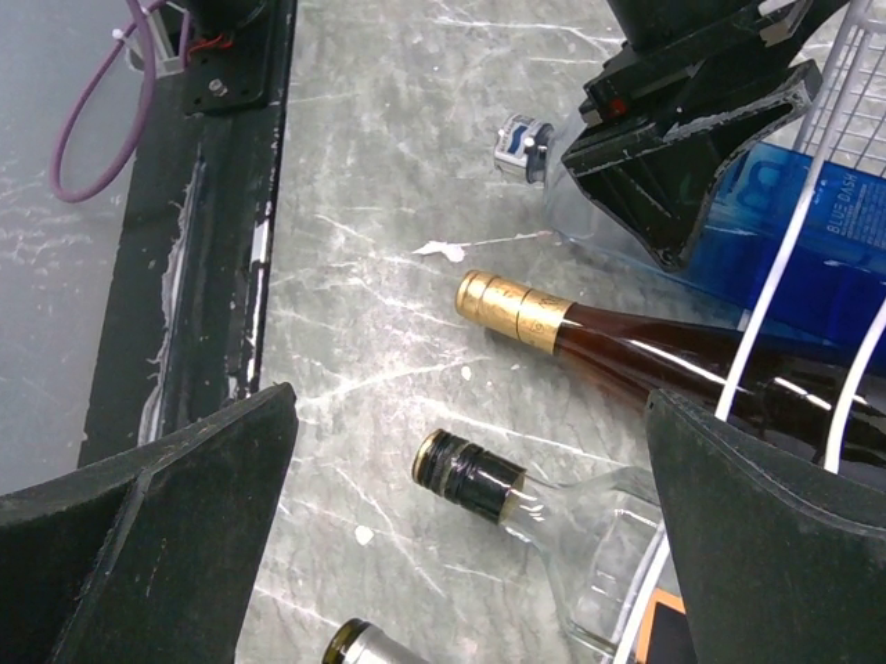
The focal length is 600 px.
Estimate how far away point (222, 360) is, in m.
0.387
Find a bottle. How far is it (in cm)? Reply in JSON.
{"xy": [590, 522], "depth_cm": 24.3}
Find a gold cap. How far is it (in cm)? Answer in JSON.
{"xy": [521, 311], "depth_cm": 31.1}
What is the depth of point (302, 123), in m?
0.446
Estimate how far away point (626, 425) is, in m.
0.324
